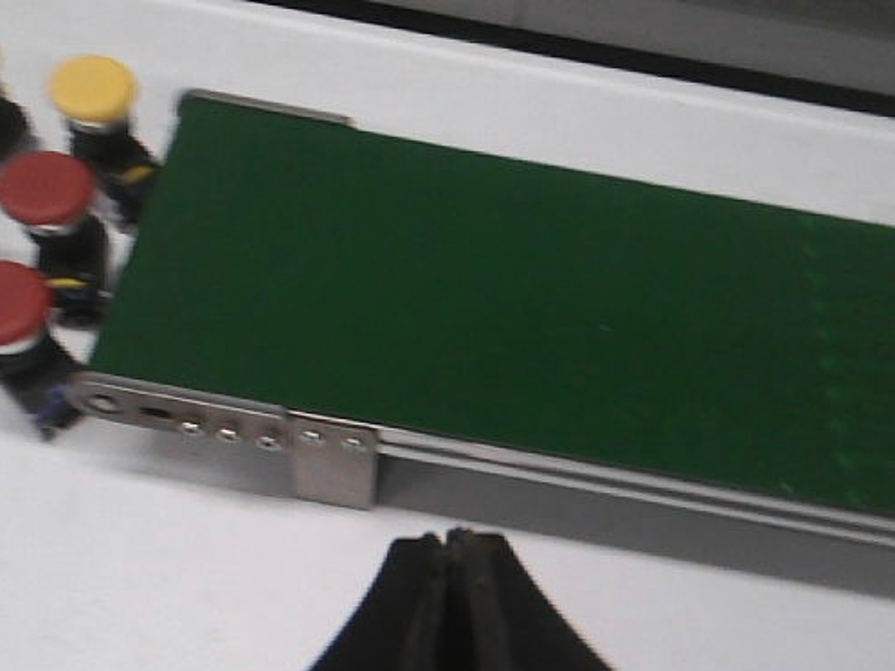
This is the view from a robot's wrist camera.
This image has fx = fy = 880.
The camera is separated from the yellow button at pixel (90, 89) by 39 cm.
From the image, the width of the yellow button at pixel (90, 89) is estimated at 4 cm.
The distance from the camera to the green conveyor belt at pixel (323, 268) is 36 cm.
